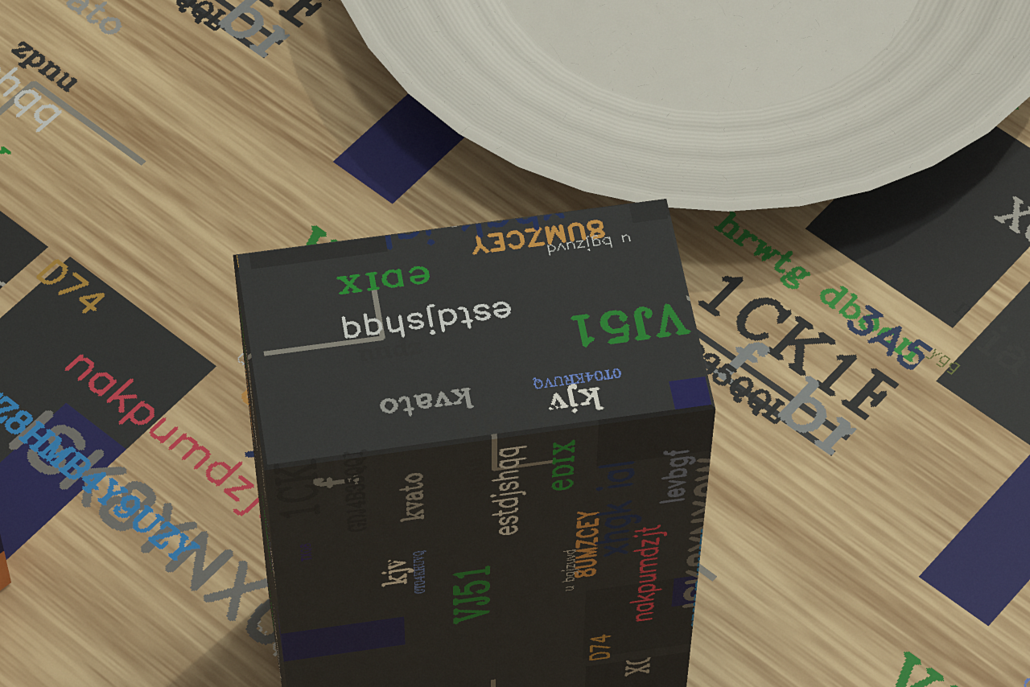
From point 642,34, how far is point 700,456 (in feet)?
0.879

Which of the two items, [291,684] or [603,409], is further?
[291,684]

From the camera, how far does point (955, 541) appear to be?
3.057ft

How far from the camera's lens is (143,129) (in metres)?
1.007

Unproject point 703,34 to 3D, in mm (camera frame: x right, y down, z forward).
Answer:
(56, -92, 1023)

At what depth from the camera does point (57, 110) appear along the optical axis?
101.0cm

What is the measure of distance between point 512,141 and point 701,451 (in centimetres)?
22.0

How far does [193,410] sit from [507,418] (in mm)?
209

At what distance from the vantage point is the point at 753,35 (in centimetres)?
102.3

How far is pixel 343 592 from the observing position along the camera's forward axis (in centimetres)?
80.6

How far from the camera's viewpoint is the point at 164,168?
0.999 meters

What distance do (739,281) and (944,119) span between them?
7.6 cm

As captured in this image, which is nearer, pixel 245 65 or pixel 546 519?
pixel 546 519

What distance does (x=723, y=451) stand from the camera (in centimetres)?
94.7

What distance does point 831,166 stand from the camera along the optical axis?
97.9 centimetres

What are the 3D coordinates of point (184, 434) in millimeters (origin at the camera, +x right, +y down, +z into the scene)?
(-91, 25, 949)

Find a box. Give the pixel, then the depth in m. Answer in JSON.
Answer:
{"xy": [480, 452], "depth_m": 0.765}

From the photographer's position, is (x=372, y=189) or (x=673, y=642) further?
(x=372, y=189)
